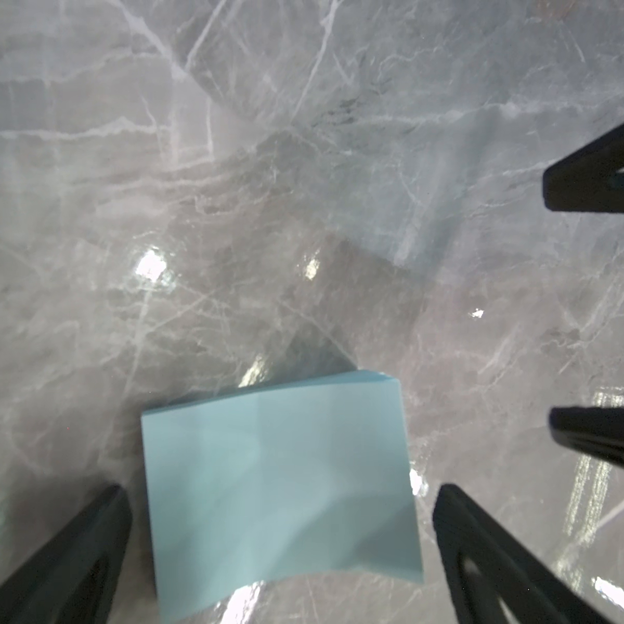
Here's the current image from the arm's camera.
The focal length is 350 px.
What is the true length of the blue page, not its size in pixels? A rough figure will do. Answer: About 3 inches.
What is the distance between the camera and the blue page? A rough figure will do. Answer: About 4 inches.
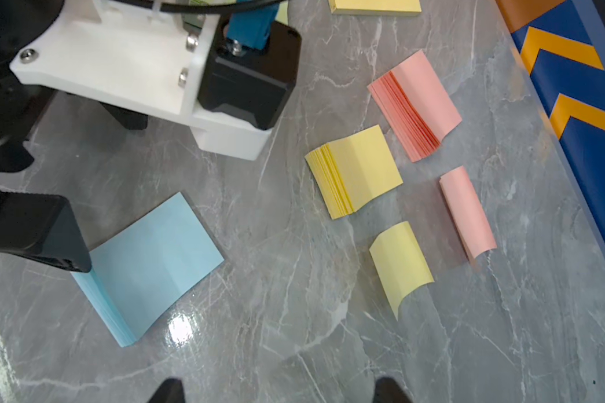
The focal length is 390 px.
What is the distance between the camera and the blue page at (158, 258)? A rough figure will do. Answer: About 10 inches.
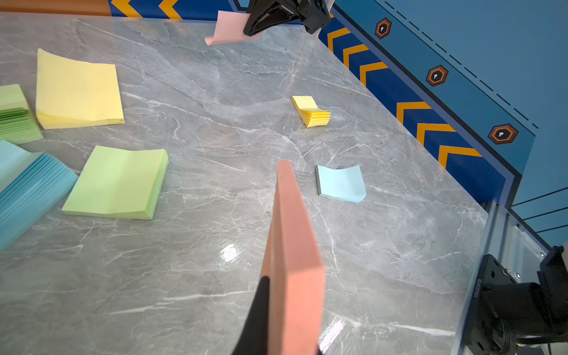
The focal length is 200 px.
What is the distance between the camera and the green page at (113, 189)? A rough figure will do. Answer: About 8 inches.
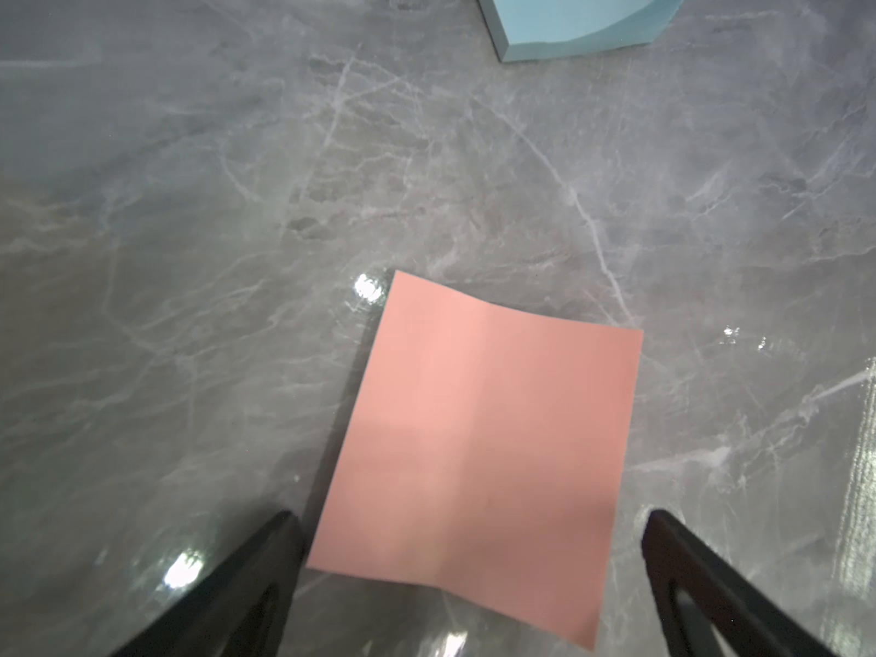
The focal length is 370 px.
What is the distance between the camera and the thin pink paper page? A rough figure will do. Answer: About 4 inches.
